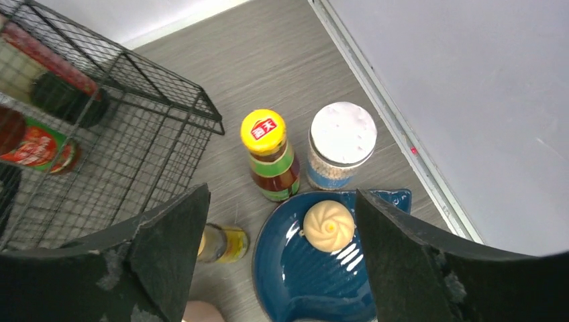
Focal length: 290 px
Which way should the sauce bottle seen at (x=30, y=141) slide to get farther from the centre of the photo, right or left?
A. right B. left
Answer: B
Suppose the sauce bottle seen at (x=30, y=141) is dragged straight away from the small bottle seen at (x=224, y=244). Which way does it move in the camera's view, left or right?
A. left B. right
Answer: A
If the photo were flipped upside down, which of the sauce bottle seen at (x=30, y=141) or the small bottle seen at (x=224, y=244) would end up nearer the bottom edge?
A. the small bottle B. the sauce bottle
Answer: B
